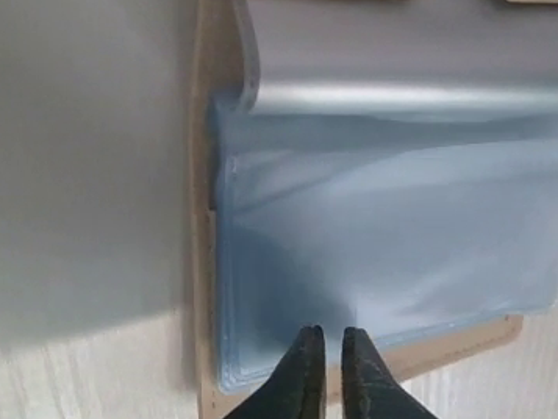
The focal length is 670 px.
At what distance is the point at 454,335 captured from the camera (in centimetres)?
18.9

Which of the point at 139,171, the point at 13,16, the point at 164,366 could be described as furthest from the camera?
the point at 164,366

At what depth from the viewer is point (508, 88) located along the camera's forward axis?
0.459 ft

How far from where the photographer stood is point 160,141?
0.133 meters

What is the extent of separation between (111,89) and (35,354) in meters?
0.056

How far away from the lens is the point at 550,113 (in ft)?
0.526

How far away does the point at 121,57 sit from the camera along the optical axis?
4.85 inches

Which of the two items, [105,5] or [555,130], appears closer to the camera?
[105,5]

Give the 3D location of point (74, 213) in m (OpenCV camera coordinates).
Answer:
(-0.038, 0.001, 0.131)

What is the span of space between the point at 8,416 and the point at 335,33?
0.336ft

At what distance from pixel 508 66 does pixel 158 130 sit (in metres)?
0.073

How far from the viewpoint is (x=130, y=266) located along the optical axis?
0.462 ft

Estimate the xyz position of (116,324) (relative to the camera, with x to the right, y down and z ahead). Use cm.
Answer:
(-3.4, 2.5, 14.5)

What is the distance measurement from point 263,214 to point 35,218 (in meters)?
0.043

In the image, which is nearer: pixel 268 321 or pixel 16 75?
pixel 16 75

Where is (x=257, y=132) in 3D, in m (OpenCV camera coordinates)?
(-0.004, -0.015, 0.132)

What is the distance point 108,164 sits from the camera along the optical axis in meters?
0.130

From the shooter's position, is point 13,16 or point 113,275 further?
point 113,275

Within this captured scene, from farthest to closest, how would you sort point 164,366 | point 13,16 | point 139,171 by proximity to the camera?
point 164,366 > point 139,171 > point 13,16

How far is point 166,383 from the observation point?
157 millimetres

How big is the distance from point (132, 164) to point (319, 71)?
0.040 meters

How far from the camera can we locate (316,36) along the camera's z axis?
0.125 metres

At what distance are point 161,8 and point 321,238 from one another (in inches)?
2.21
